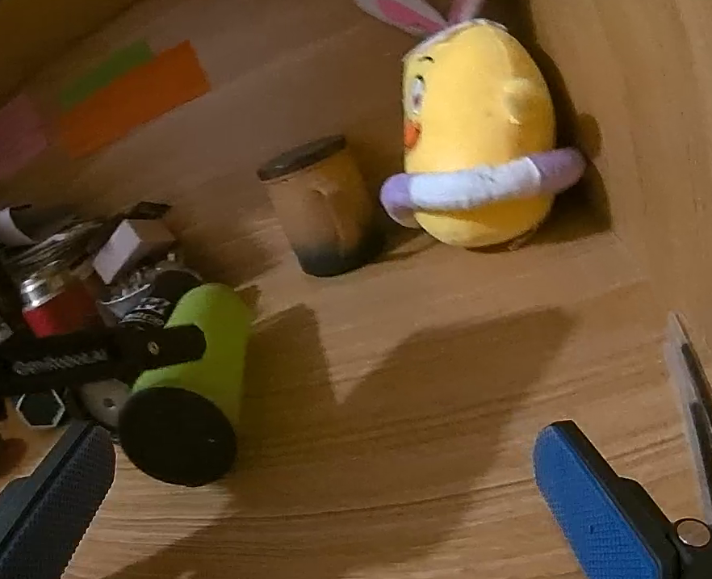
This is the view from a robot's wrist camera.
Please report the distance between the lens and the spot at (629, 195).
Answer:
The spot at (629, 195) sits about 27.6 cm away.
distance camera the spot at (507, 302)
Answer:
I'd estimate 31.5 cm.
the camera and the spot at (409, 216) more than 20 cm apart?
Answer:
Yep
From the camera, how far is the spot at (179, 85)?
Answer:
Estimated at 48.8 cm.
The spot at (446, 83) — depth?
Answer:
The spot at (446, 83) sits about 33.2 cm away.
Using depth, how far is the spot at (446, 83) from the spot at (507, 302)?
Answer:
~15.9 cm
